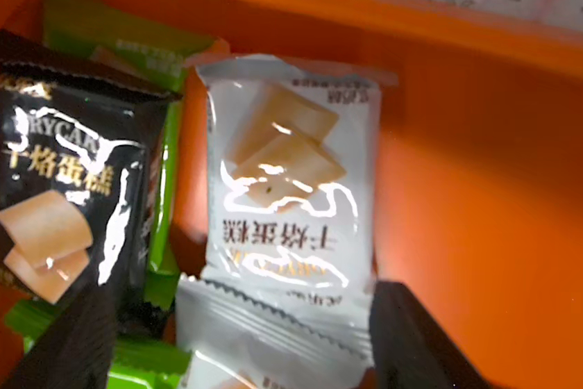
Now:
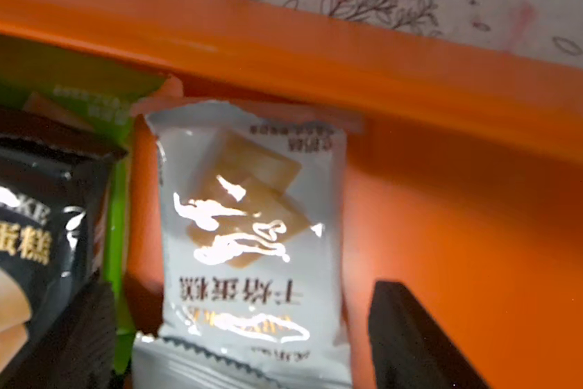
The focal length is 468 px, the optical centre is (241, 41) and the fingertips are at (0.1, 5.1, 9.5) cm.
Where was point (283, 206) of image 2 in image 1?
[320, 155]
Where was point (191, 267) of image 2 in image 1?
[234, 210]
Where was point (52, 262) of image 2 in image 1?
[112, 193]
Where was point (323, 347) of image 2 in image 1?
[354, 295]
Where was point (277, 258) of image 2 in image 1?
[314, 207]
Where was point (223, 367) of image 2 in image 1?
[259, 310]
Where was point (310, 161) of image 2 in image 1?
[347, 112]
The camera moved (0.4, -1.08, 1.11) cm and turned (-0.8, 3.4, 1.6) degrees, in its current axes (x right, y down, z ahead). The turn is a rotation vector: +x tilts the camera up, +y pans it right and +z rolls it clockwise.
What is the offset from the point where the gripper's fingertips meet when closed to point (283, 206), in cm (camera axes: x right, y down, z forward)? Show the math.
Same point in image 1: (320, 155)
Lens distortion: small
Corrected for the turn = (320, 155) rotated by (0.8, -3.4, -1.6) degrees = (294, 145)
Disparity in y = 145 - 206 = -61 px
Pixels from centre = 145 - 41 = 104 px
Depth = (focal length * move down - pixels from centre * move ahead) / disparity = (468 * (-1.08) - 104 * 1.11) / (-61) = (-505.44 - 115.44) / (-61) = -620.88 / (-61) = 10.2 cm
Right of the camera: about 0.9 cm
Down from the camera: about 3.3 cm
From the fingertips = (right, down, depth) - fingertips = (0.9, 3.3, 10.2) - (0.1, 5.1, 9.5) = (0.8, -1.8, 0.7) cm
Between the fingers? maybe
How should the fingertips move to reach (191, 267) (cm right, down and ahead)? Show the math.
Same point in image 1: (234, 210)
Lens distortion: small
Corrected for the turn = (234, 210) rotated by (0.8, -3.4, -1.6) degrees = (211, 204)
Disparity in y = 204 - 267 = -63 px
Pixels from centre = 204 - 41 = 163 px
Depth = (focal length * move down - pixels from centre * move ahead) / disparity = (468 * (-1.08) - 163 * 1.11) / (-63) = (-505.44 - 180.93) / (-63) = -686.37 / (-63) = 10.9 cm
Right of the camera: about -1.2 cm
Down from the camera: about 4.9 cm
From the fingertips = (right, down, depth) - fingertips = (-1.2, 4.9, 10.9) - (0.1, 5.1, 9.5) = (-1.3, -0.2, 1.4) cm
Between the fingers? maybe
